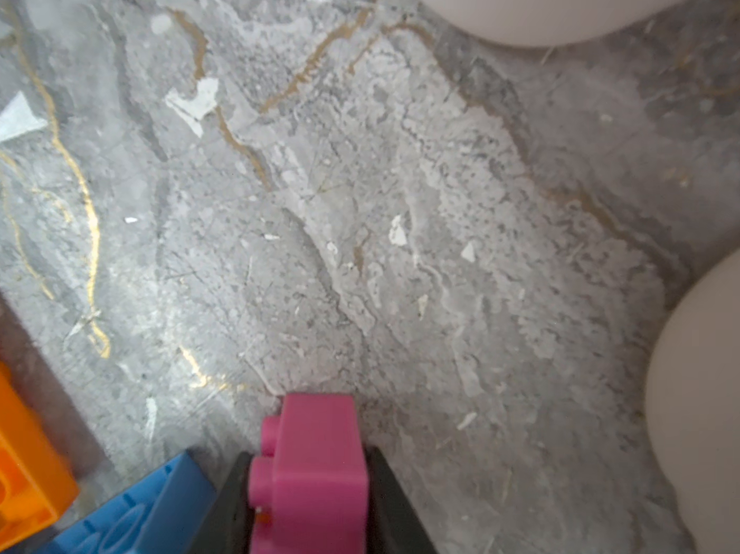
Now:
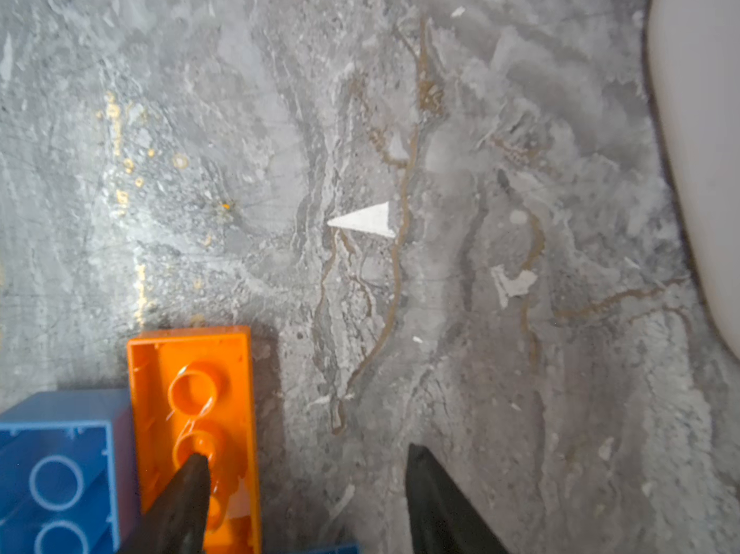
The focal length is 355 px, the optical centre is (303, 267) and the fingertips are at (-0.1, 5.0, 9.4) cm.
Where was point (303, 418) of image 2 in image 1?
[67, 355]
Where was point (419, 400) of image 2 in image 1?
[167, 282]
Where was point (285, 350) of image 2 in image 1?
[14, 298]
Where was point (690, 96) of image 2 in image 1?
out of view
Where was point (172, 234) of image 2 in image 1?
out of view
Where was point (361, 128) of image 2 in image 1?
out of view
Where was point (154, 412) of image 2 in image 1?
out of view
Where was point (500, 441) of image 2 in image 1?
[273, 282]
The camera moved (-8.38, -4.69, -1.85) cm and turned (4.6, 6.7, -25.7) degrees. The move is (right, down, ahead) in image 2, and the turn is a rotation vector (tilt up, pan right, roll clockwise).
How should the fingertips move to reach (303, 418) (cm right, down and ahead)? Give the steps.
Same point in image 1: (67, 355)
Lens distortion: small
Corrected for the turn = (67, 355) rotated by (-4.6, -6.7, 25.7) degrees = (-24, 261)
Disparity in x = -24 − 303 = -327 px
Pixels from centre = -24 − 303 = -327 px
Depth = (focal length × move right − pixels from centre × move ahead) ÷ disparity = (355 × (-8.38) − (-327) × (-1.85)) ÷ (-327) = (-2974.9 − 604.95) ÷ (-327) = -3579.85 ÷ (-327) = 10.9 cm
Right of the camera ≈ 0.0 cm
Down from the camera ≈ 4.3 cm
From the fingertips = (right, down, depth) − fingertips = (0.0, 4.3, 10.9) − (-0.1, 5.0, 9.4) = (0.1, -0.7, 1.5) cm
Would closing now pinch that exact spot? no
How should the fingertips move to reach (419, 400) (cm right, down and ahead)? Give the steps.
Same point in image 1: (167, 282)
Lens distortion: small
Corrected for the turn = (167, 282) rotated by (-4.6, -6.7, 25.7) degrees = (119, 238)
Disparity in x = 119 − 419 = -300 px
Pixels from centre = 119 − 303 = -184 px
Depth = (focal length × move right − pixels from centre × move ahead) ÷ disparity = (355 × (-8.38) − (-184) × (-1.85)) ÷ (-300) = (-2974.9 − 340.4) ÷ (-300) = -3315.3 ÷ (-300) = 11.1 cm
Right of the camera ≈ 3.6 cm
Down from the camera ≈ 3.9 cm
From the fingertips = (right, down, depth) − fingertips = (3.6, 3.9, 11.1) − (-0.1, 5.0, 9.4) = (3.7, -1.1, 1.7) cm
Would closing now pinch that exact spot? no
